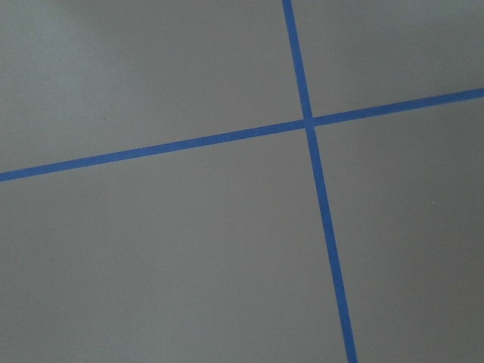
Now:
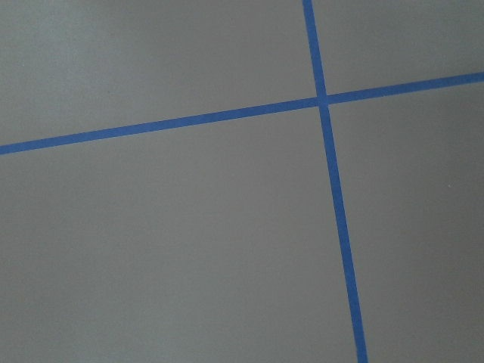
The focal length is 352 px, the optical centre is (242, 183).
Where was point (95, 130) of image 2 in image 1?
[93, 155]
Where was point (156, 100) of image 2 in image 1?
[150, 126]
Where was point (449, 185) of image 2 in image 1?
[432, 201]
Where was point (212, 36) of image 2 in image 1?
[202, 64]
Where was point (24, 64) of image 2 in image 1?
[24, 94]
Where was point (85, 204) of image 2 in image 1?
[83, 227]
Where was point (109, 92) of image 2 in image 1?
[105, 119]
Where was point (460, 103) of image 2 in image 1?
[440, 122]
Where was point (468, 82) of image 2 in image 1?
[446, 101]
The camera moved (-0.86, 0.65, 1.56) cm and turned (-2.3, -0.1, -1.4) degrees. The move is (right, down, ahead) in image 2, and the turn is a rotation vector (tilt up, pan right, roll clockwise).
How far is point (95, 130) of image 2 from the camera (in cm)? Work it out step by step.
In image 1: (93, 155)
Lens distortion: small
Without the rotation = (93, 155) rotated by (2.3, 0.1, 1.4) degrees = (94, 137)
Disparity in y = 137 − 130 = 7 px, too small to triangulate
Estimated depth ≈ 38.3 cm
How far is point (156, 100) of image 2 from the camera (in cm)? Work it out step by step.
In image 1: (150, 126)
Lens distortion: small
Without the rotation = (150, 126) rotated by (2.3, 0.1, 1.4) degrees = (152, 109)
Disparity in y = 109 − 100 = 9 px, too small to triangulate
Estimated depth ≈ 37.9 cm
